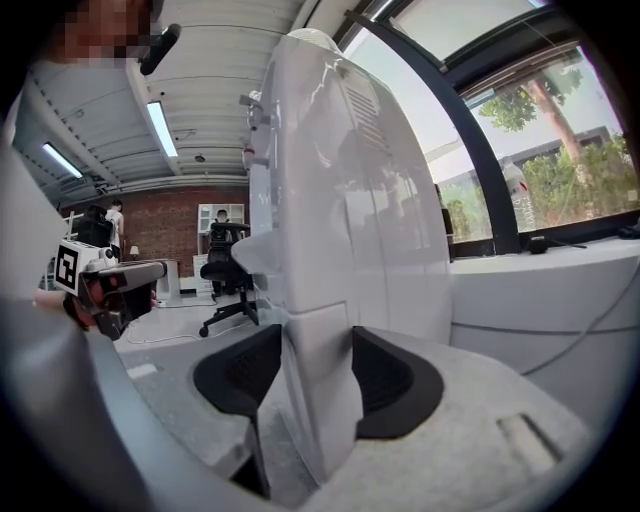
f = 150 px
nearer item, pixel (180, 235) vs pixel (360, 330) ... pixel (360, 330)
pixel (219, 250) rearward offset from pixel (409, 247) ... 1.995m
deeper object, pixel (229, 275) vs pixel (221, 294) ... pixel (221, 294)
pixel (350, 313) camera range ... 0.104m
